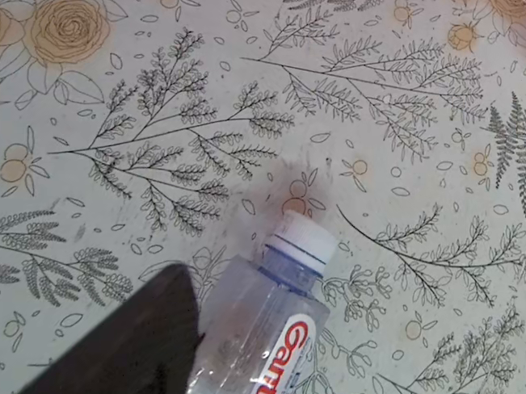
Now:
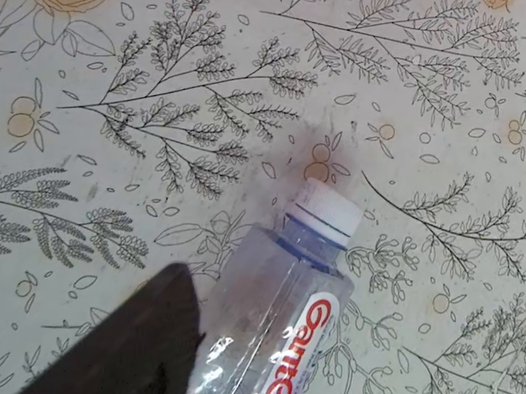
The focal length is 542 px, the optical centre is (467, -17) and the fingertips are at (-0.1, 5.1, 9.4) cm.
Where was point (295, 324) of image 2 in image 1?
[274, 346]
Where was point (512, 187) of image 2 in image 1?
[479, 216]
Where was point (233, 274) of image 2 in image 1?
[213, 307]
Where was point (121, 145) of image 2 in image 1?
[108, 187]
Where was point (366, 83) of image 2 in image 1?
[340, 122]
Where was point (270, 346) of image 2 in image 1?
[250, 368]
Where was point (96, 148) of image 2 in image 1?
[84, 190]
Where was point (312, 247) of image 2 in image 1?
[290, 274]
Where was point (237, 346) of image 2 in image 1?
[217, 375]
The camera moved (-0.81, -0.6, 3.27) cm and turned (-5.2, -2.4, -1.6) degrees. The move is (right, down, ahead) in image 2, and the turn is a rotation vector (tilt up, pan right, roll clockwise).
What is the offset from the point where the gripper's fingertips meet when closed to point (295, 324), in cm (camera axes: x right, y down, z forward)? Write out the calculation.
Match in image 1: (274, 346)
Lens distortion: small
Corrected for the turn = (274, 346) rotated by (5.2, 2.4, 1.6) degrees = (300, 270)
Shift in y = 270 - 324 = -54 px
Pixels from centre = 270 - (-17) = 287 px
Depth = (focal length * move down - pixels from centre * move ahead) / shift = (542 * (-0.6) - 287 * 3.27) / (-54) = (-325.2 - 938.49) / (-54) = -1263.69 / (-54) = 23.4 cm
Right of the camera: about -7.4 cm
Down from the camera: about 13.8 cm
From the fingertips = (right, down, depth) - fingertips = (-7.4, 13.8, 23.4) - (-0.1, 5.1, 9.4) = (-7.3, 8.7, 14.0) cm
Would the fingertips close on that exact spot? no
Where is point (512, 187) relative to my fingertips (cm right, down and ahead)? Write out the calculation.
Match in image 1: (479, 216)
Lens distortion: small, but non-square pixels can throw off triangulation
Estimated depth: about 32.2 cm
Right of the camera: about 2.7 cm
Down from the camera: about 11.3 cm
From the fingertips = (right, down, depth) - fingertips = (2.7, 11.3, 32.2) - (-0.1, 5.1, 9.4) = (2.8, 6.2, 22.8) cm
Would the fingertips close on that exact spot? no
